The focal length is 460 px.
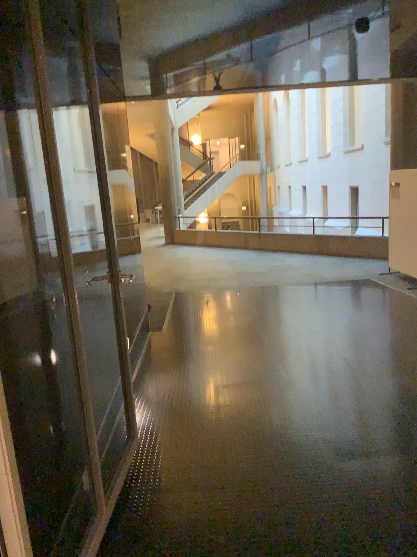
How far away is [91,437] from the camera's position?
2090 millimetres

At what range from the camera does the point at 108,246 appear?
8.45 feet

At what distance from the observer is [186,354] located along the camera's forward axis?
448cm

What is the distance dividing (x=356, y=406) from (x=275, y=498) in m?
1.15

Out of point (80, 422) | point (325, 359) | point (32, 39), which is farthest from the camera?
point (325, 359)

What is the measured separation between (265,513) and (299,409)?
1138mm

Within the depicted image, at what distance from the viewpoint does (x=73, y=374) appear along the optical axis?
2.02 meters

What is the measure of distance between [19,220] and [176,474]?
5.37ft

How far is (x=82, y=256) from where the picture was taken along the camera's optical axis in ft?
9.47

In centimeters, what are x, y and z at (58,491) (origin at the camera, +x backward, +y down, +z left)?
(-220, 105, 72)

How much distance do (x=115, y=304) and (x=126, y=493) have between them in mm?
991

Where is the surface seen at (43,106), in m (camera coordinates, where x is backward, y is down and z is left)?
(-1.77, -0.64, 0.63)

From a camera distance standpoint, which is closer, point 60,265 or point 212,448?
point 60,265

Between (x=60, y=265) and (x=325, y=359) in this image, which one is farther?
(x=325, y=359)

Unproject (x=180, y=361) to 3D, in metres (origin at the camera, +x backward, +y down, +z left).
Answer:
(-4.32, 0.84, 0.26)

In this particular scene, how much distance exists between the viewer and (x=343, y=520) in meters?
2.09

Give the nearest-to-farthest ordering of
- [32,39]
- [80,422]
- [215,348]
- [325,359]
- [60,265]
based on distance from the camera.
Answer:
[32,39] → [60,265] → [80,422] → [325,359] → [215,348]

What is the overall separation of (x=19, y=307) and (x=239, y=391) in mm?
2253

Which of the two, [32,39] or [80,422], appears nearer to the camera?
[32,39]

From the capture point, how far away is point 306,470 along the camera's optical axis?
249 cm

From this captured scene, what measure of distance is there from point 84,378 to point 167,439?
1112 millimetres

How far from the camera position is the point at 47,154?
70.6 inches

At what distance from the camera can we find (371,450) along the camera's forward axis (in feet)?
8.68
